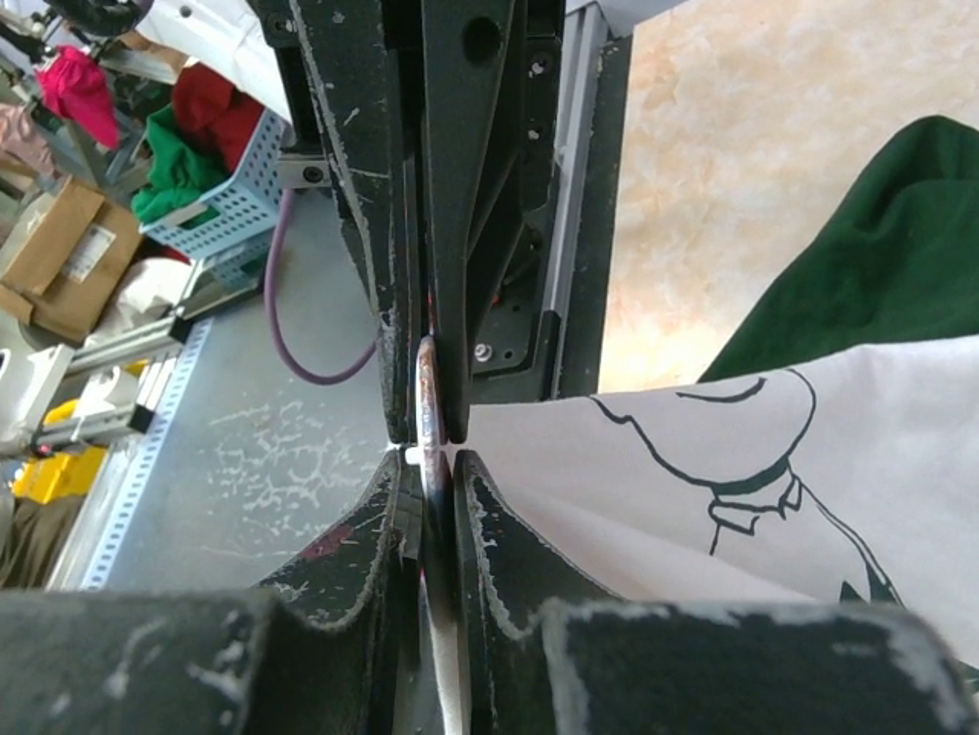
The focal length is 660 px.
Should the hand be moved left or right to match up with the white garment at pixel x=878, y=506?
Right

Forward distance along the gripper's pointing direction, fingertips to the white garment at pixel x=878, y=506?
2.2 inches

